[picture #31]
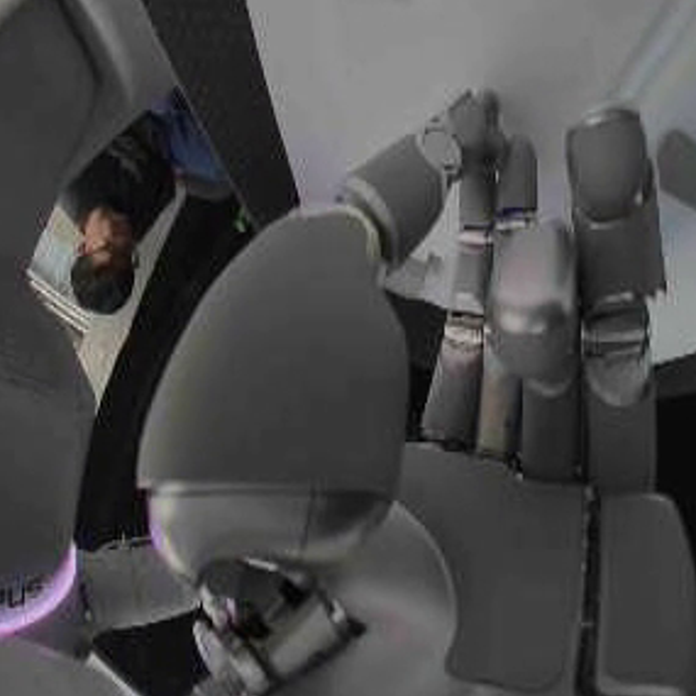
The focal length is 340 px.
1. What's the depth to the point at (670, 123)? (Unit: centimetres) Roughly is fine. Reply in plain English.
From the viewpoint of this photo, the point at (670, 123) is 7 cm away.
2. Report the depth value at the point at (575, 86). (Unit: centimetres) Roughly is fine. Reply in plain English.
The point at (575, 86) has a depth from the camera of 9 cm.
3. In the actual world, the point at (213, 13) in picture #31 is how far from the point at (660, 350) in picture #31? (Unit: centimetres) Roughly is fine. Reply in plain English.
Measured point to point, the point at (213, 13) in picture #31 and the point at (660, 350) in picture #31 are 41 cm apart.
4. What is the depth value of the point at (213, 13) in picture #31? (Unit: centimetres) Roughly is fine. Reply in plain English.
From where the picture was taken, the point at (213, 13) in picture #31 is about 14 cm away.
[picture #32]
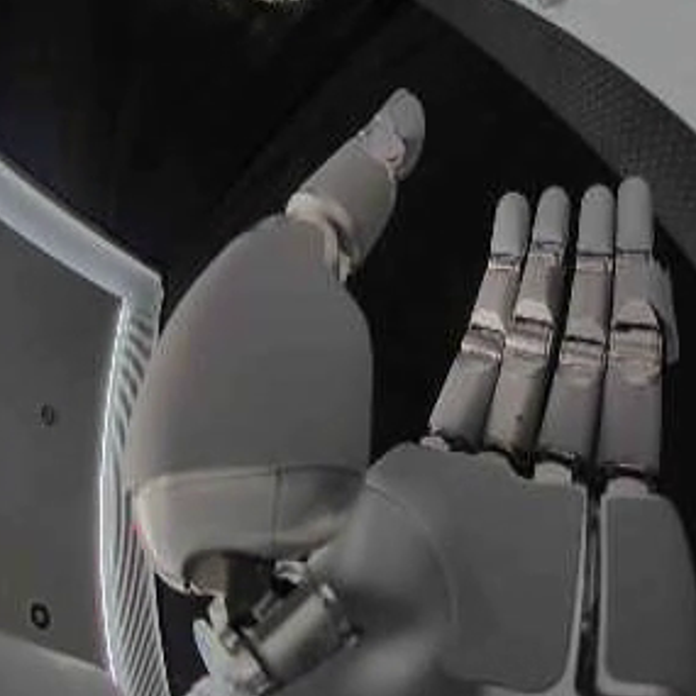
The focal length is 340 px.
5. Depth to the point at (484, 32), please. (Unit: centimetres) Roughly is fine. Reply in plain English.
Relative to the camera, the point at (484, 32) sits at a depth of 36 cm.
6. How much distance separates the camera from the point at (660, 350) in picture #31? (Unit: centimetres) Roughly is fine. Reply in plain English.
The point at (660, 350) in picture #31 appears at a camera distance of 22 cm.
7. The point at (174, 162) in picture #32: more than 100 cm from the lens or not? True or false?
true
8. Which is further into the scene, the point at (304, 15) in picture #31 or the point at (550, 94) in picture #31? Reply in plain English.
Of the point at (304, 15) in picture #31 and the point at (550, 94) in picture #31, the one sitting further away is the point at (304, 15) in picture #31.
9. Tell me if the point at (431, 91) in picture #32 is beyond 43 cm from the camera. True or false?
true
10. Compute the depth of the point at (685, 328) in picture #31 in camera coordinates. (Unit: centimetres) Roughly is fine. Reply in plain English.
The scene depth at the point at (685, 328) in picture #31 is 18 cm.
